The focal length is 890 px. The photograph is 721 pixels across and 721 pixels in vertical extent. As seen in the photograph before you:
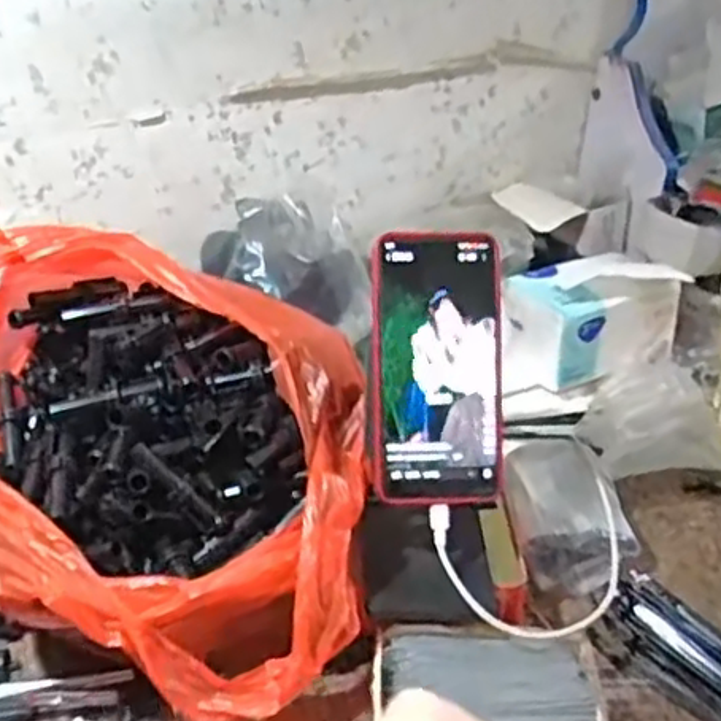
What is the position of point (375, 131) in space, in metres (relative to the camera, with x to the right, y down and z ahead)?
(0.014, -0.221, 0.858)

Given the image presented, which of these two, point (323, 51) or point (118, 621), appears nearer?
point (118, 621)

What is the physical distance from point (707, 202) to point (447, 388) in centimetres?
42.2

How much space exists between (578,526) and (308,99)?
452mm

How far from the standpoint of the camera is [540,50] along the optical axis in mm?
889

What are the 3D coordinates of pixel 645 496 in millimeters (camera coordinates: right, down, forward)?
(231, 110, 719)

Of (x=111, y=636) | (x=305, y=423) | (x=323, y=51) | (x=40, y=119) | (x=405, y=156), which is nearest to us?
(x=111, y=636)

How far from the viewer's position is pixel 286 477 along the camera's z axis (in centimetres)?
54.6

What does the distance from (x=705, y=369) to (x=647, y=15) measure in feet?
1.237

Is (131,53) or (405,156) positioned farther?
(405,156)

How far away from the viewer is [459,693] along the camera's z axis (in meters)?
0.504

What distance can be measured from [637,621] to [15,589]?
15.02 inches

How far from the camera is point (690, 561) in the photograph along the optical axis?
653 millimetres

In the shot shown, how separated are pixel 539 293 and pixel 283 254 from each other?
0.744ft

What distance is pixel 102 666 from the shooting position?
0.550 metres

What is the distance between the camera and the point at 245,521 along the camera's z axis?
550 mm

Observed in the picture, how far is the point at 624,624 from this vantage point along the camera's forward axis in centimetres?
57.8

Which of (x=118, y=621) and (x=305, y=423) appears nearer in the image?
(x=118, y=621)

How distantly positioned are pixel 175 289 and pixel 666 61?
644 mm

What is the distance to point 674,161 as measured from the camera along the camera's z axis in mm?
880

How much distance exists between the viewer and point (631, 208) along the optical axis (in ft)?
3.033

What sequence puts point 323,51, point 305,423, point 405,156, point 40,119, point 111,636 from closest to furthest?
1. point 111,636
2. point 305,423
3. point 40,119
4. point 323,51
5. point 405,156

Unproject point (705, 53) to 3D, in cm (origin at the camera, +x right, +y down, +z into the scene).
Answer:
(36.5, -32.4, 94.7)
